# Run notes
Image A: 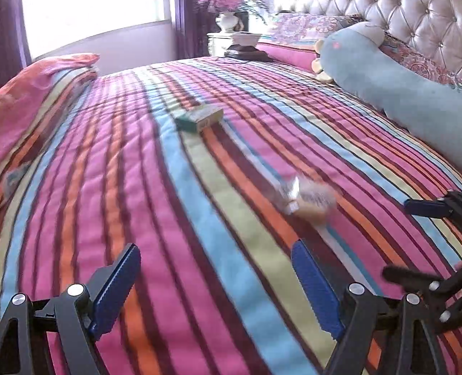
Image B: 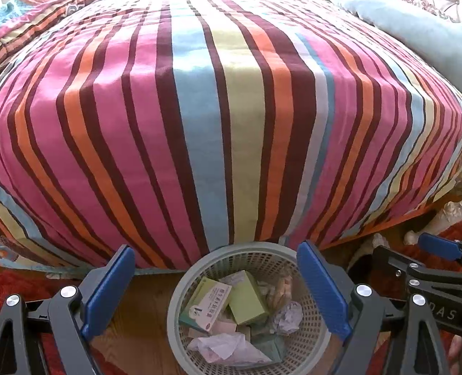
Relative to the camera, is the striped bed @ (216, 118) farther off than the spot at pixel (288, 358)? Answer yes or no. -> no
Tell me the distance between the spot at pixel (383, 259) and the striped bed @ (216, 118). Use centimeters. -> 16.6
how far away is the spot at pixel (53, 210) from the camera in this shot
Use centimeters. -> 18.8
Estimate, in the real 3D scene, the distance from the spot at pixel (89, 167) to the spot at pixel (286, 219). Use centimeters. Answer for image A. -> 31.0
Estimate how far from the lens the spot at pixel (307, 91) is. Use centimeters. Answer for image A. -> 63.3
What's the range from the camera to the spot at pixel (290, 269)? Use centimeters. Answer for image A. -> 19.8
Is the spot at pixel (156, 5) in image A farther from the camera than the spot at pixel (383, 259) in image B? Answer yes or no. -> yes
